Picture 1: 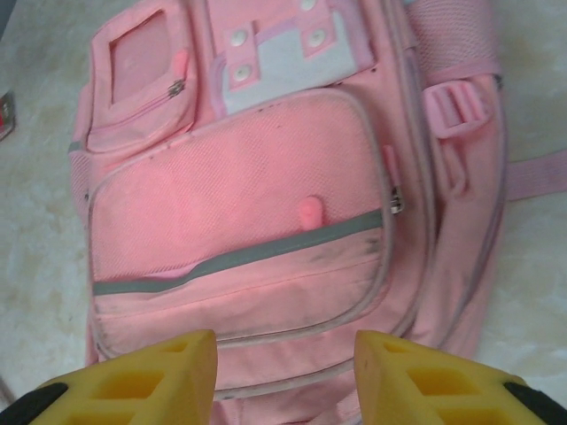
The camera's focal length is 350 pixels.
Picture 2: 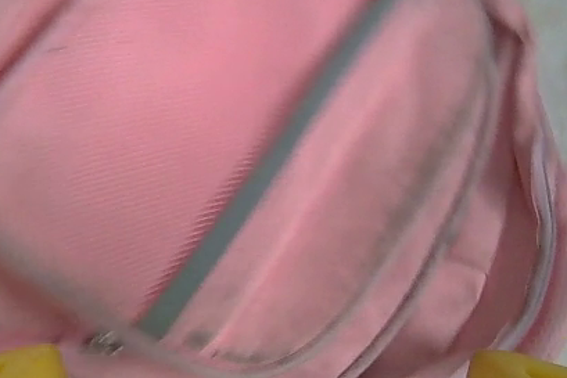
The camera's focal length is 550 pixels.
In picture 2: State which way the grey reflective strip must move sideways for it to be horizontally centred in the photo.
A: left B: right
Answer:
B: right
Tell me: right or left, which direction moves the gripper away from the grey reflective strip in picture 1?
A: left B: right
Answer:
A: left
